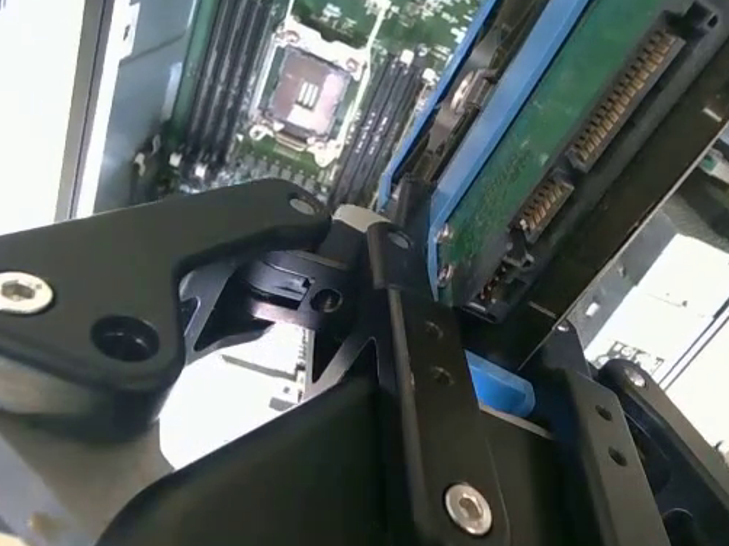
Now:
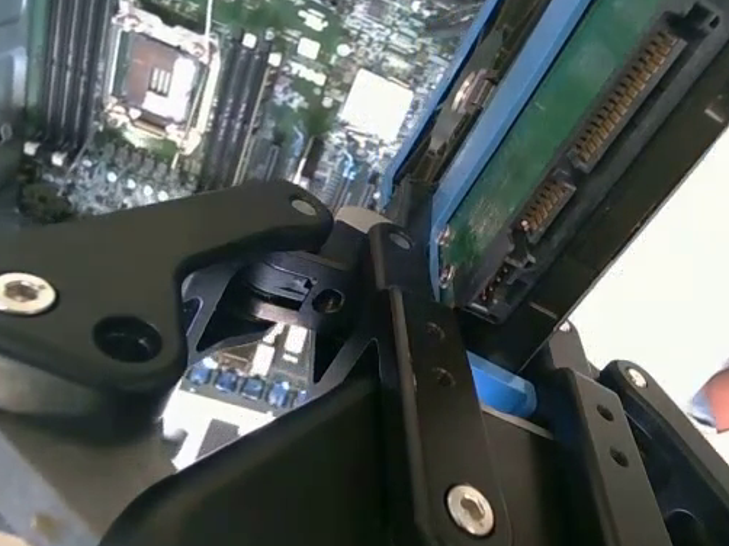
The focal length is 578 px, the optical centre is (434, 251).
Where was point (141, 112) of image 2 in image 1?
[284, 125]
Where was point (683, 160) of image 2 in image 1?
on the gripper
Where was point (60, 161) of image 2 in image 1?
[202, 173]
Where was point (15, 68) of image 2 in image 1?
[169, 83]
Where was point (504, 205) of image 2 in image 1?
moved
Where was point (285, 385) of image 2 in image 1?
hidden
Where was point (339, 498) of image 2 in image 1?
on the gripper
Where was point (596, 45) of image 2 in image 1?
moved
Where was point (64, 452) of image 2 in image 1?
on the gripper
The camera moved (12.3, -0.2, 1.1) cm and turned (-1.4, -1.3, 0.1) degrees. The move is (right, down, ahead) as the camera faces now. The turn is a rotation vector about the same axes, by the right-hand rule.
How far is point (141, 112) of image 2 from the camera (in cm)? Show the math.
In image 1: (284, 125)
Lens distortion: small
With the camera's turn undone = (284, 125) rotated by (1.4, 1.3, -0.1) degrees = (297, 111)
Shift in x = 297 - 141 = 156 px
Pixels from centre = 297 - 434 = -137 px
Depth = (focal length * move right - pixels from centre * move ahead) / shift = (578 * 12.3 - (-137) * 1.1) / 156 = (7109.4 - (-150.7)) / 156 = 7260.1 / 156 = 46.5 cm
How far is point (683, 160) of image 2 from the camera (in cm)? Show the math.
In image 1: it moves with the camera, so can't triangulate
Depth: about 9.5 cm
